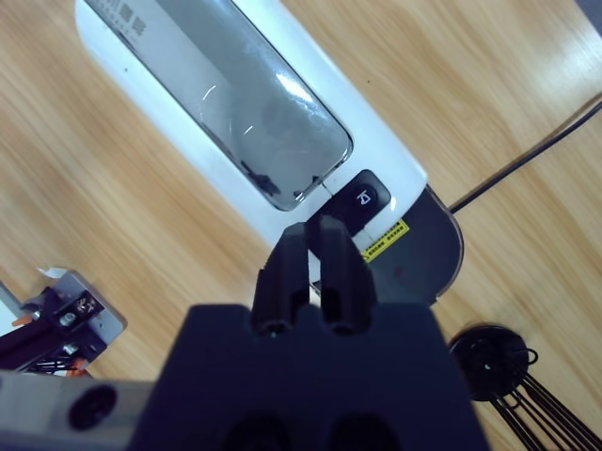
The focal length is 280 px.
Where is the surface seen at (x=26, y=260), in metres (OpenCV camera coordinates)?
(-0.398, 0.031, 0.384)

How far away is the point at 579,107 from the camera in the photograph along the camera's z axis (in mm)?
320

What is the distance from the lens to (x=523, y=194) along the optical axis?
34.0 cm

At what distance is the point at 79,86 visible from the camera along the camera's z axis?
1.125 feet

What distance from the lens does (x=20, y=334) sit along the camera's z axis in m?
0.307

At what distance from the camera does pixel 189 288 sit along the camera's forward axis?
0.379 m

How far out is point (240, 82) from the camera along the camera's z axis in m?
0.131

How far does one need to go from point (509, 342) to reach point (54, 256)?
625 mm

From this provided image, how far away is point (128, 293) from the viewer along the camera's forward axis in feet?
1.261

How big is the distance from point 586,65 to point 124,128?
1.851ft

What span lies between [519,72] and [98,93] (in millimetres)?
508

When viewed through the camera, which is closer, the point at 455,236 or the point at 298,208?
the point at 298,208

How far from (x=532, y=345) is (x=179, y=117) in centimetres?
48.0

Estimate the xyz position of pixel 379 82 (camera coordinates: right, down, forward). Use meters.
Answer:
(0.083, -0.184, 0.328)

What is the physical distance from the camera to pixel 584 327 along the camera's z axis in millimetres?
364

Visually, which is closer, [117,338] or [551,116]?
[551,116]

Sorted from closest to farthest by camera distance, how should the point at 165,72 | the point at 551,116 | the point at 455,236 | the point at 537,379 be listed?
the point at 165,72 → the point at 455,236 → the point at 551,116 → the point at 537,379

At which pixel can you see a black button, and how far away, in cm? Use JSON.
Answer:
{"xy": [367, 196], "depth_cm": 13.2}
